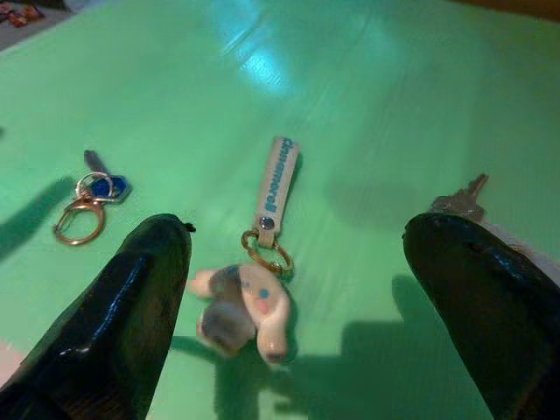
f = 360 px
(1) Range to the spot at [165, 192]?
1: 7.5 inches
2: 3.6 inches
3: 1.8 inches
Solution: 1
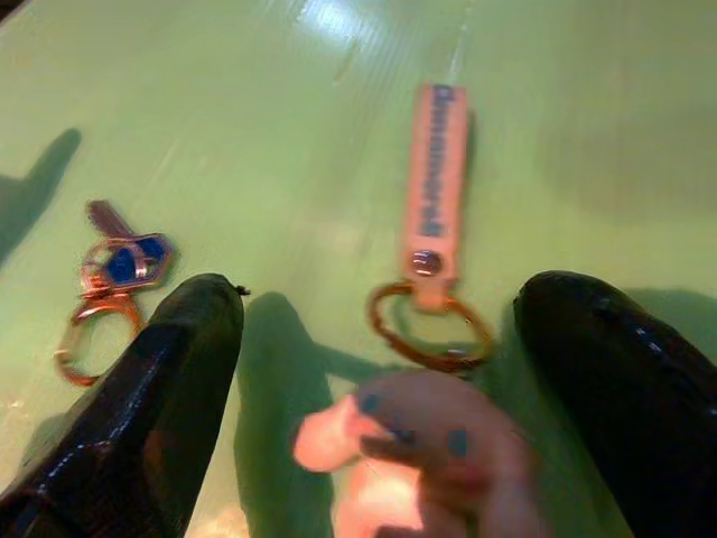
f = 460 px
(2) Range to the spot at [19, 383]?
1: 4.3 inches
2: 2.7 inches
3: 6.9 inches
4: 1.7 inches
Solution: 1
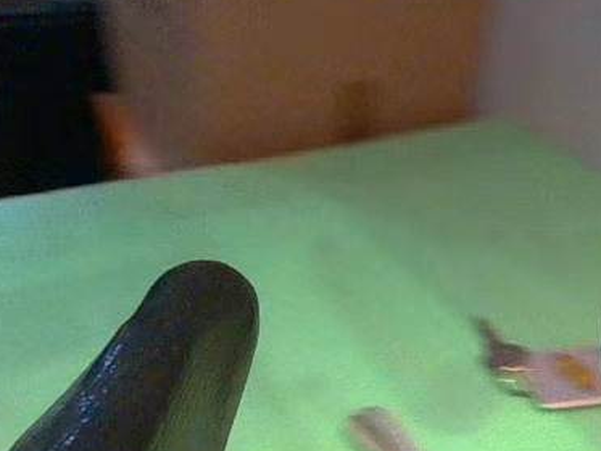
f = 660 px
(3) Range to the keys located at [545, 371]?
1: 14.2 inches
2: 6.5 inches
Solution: 1
